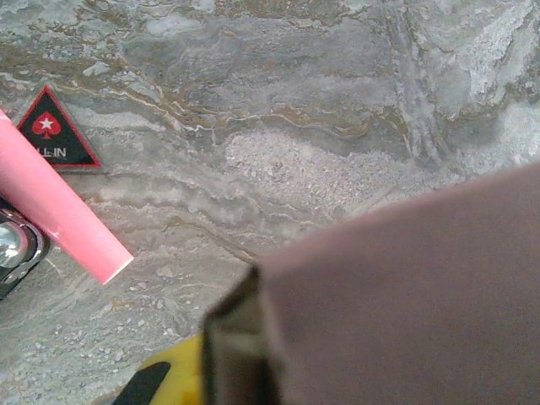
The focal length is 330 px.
[INFO] width of the red spade: 0.6 inches.
[INFO] range the red spade at x=45, y=126 to the pink tube at x=35, y=189: 2.0 inches.
[INFO] the pink tube vs the red spade nearer camera: The pink tube.
